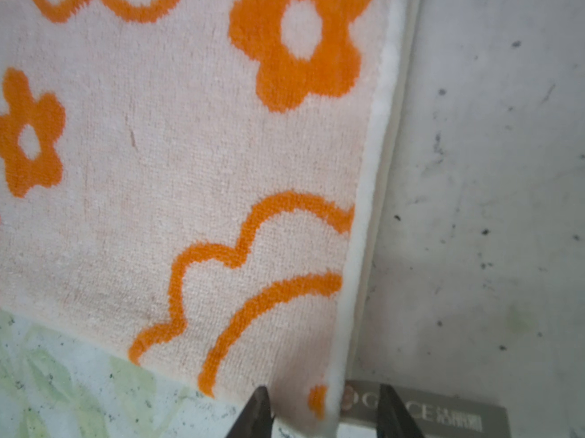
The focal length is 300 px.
Check: the grey label at 450,412 lies to the left of the end effector?
Answer: no
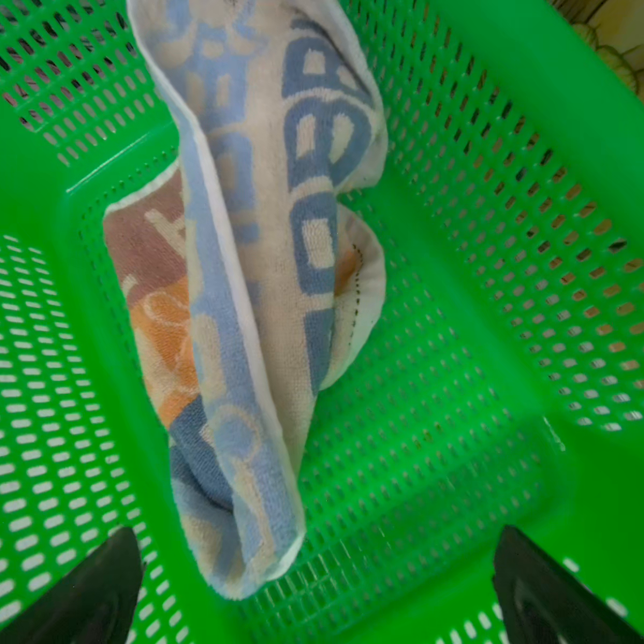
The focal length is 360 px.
Check: the lettered towel at 257,290 lies to the left of the end effector?
Answer: yes
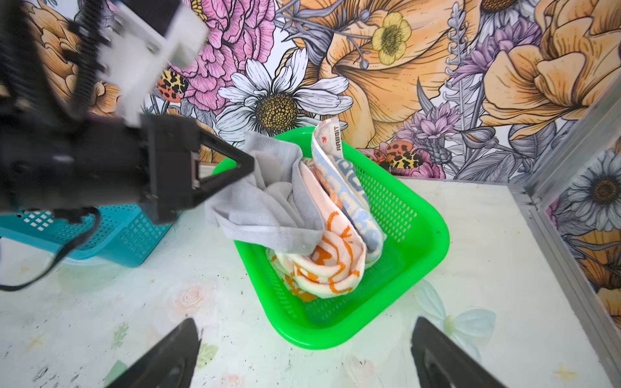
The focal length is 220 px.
Check: the green basket at 433,242 lies to the left of the end effector?
Answer: no
